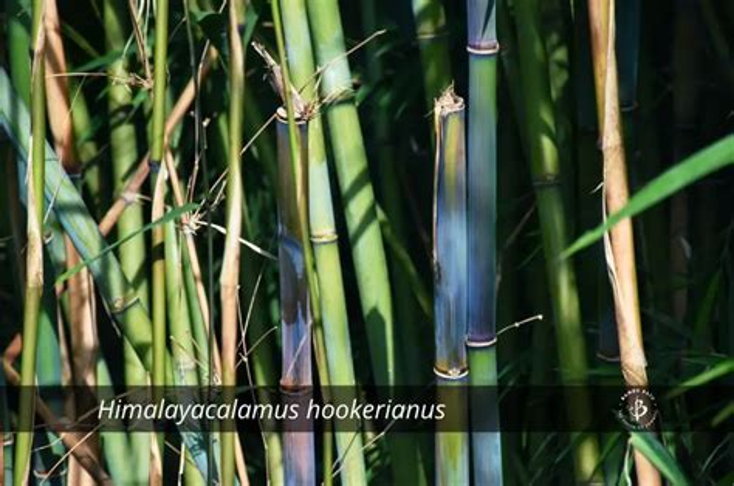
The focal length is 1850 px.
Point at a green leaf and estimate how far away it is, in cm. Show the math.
Position in the image: (126, 239)
Edges: (56, 280), (192, 203)
Size in pixels = √((192 − 56)² + (280 − 203)²) = 156 px
Physical size ≈ 11.0 cm
Distance = focal length × physical size ÷ size in pixels = 1850 × 11.0 ÷ 156 = 130.4 cm
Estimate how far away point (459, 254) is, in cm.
132.8
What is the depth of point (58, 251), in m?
1.549
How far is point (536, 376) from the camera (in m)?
1.631
